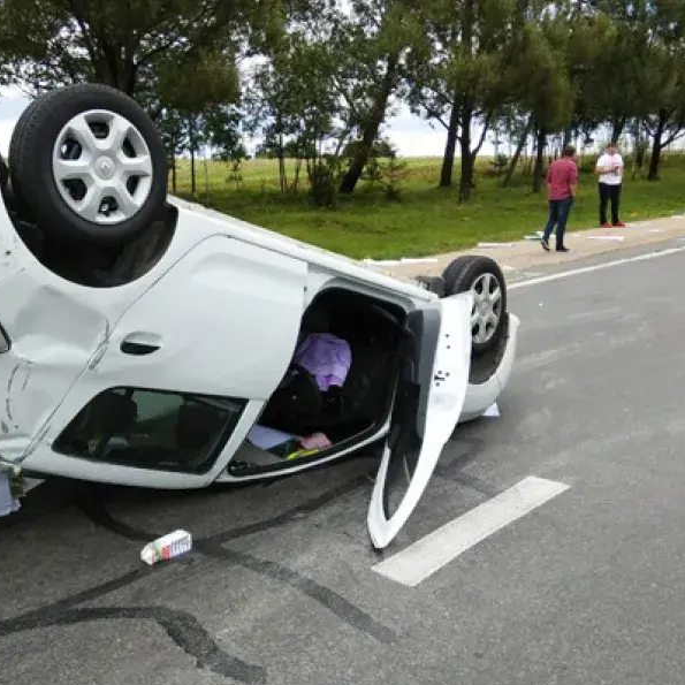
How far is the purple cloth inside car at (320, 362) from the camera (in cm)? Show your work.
Edge pixels: (323, 332), (323, 392)
Real span: about 28.5 cm
Apparent span = 392 - 332 = 60 px
Focal length: about 900 px
Distance from the camera = focal length * real span / apparent span = 900 * 28.5 / 60 = 427.5 cm
